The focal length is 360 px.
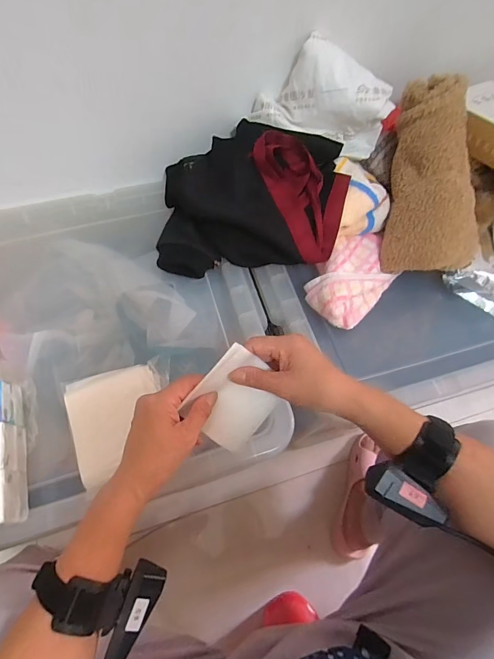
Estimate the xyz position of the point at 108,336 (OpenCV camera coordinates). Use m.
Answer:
(-0.205, 0.011, 0.533)

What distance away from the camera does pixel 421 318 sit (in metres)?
0.637

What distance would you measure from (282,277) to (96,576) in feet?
1.384

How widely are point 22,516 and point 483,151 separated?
78.3 centimetres

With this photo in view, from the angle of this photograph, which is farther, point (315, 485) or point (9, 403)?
point (315, 485)

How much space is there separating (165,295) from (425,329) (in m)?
0.453

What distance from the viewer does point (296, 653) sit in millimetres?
376

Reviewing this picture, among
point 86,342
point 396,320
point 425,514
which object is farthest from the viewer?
point 396,320

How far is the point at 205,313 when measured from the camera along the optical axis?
1.752ft

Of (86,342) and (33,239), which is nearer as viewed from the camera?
(86,342)

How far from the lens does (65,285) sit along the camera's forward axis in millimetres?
582

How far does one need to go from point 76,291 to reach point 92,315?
0.058 meters

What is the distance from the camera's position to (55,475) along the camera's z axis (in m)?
0.477

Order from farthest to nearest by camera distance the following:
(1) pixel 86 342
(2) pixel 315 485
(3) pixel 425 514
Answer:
(2) pixel 315 485 > (1) pixel 86 342 > (3) pixel 425 514

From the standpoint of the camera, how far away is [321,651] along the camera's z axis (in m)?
0.371

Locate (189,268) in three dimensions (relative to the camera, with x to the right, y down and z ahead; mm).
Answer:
(-83, -89, 523)

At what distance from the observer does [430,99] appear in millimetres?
484

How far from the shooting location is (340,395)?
0.339 meters

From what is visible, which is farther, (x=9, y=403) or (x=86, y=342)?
(x=86, y=342)

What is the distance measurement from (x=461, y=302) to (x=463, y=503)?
13.72 inches

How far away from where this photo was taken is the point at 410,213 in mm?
503

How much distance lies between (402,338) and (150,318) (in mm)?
460

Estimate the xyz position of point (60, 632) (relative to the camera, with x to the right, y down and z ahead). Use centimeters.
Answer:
(-13.9, 22.5, 26.7)
